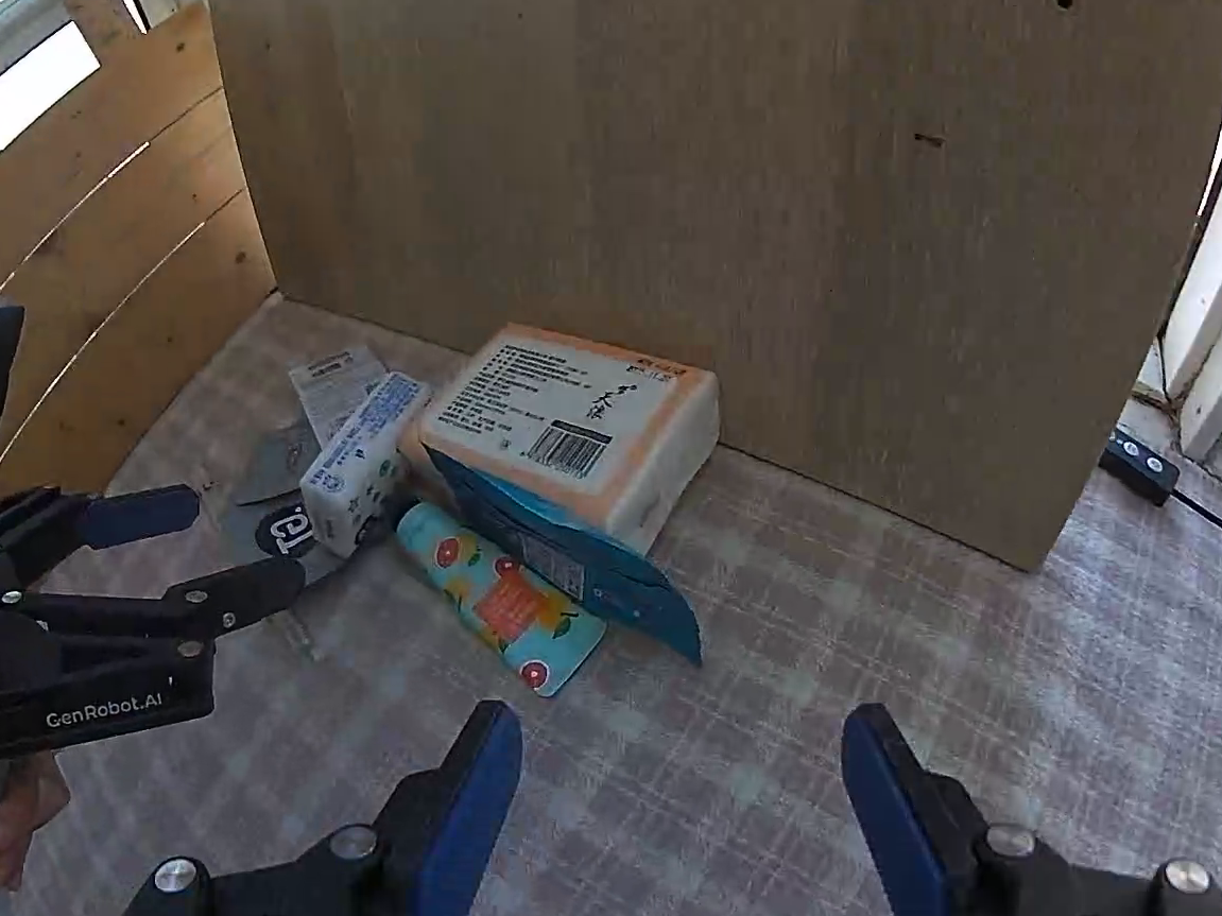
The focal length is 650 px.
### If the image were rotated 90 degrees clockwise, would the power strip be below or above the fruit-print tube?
below

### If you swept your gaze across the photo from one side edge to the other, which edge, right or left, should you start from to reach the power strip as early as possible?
right

